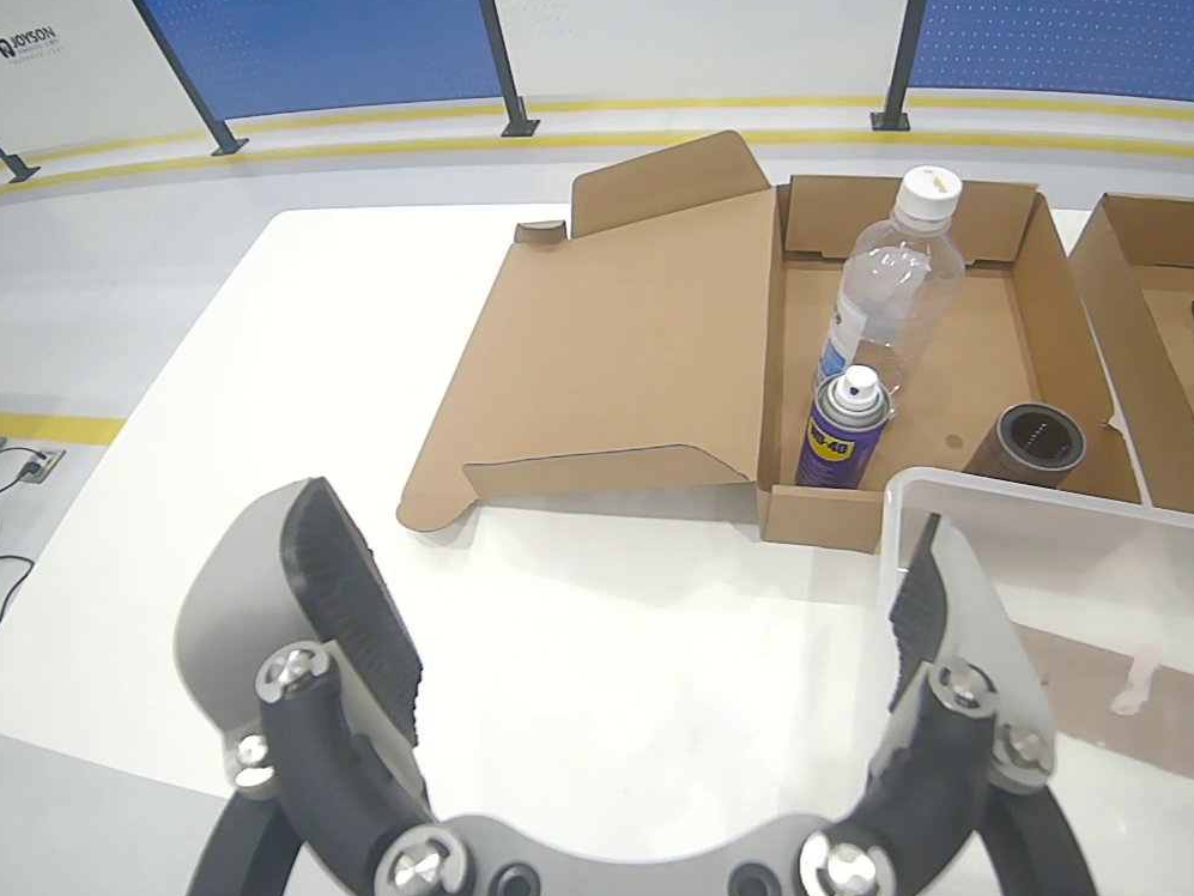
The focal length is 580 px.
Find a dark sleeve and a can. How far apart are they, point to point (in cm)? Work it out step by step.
Dark sleeve: at (1035, 440), depth ≈ 34.6 cm
Can: at (843, 428), depth ≈ 32.1 cm
Difference in the image plane ≈ 13.0 cm
Depth difference = 34.6 − 32.1 = 2.5 cm
Distance = √(difference in the image plane² + depth difference²) = √(13.0² + 2.5²) = 13.2 cm
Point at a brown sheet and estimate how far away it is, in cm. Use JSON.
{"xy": [1173, 716], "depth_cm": 30.7}
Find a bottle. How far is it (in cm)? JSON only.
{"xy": [891, 285], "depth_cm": 31.4}
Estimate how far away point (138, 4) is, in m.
2.112
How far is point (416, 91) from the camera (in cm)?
231.8
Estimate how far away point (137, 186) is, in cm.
252.7
